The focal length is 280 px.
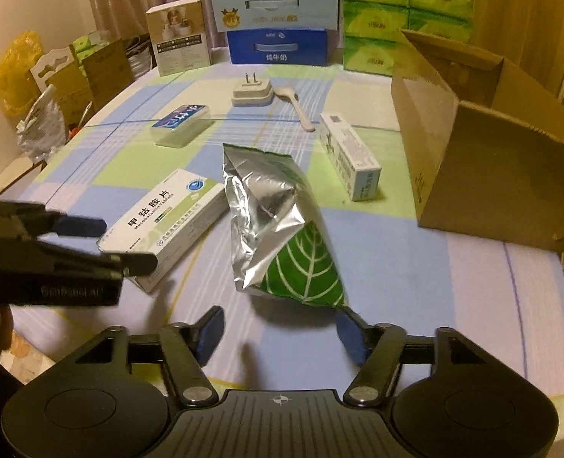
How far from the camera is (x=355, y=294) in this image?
8.21 inches

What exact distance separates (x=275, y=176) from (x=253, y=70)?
0.455m

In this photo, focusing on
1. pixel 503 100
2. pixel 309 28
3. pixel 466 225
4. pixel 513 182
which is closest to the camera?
pixel 513 182

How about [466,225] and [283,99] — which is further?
[283,99]

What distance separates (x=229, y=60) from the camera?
24.01 inches

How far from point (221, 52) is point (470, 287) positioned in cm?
78.7

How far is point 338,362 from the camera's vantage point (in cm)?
17.5

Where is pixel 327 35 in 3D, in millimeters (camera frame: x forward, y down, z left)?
(487, -405, -95)

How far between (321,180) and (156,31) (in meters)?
0.560

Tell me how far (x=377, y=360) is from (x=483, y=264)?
21.7 centimetres

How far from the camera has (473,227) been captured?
227 mm

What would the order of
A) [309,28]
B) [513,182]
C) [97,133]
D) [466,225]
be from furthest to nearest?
[309,28] → [97,133] → [466,225] → [513,182]

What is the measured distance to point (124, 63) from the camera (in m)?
1.128

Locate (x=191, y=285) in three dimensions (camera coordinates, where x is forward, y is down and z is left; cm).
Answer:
(22.1, 4.6, 7.4)

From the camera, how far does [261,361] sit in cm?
17.9

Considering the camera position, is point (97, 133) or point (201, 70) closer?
point (97, 133)

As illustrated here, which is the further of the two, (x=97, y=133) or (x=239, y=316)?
(x=97, y=133)

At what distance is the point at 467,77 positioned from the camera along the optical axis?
37.1 centimetres

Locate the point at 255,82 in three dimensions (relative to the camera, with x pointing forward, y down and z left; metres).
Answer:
(0.418, -0.238, 0.042)

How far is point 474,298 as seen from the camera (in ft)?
0.636

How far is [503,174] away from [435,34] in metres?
0.416

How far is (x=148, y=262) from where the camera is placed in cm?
19.5

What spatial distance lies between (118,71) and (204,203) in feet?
4.506
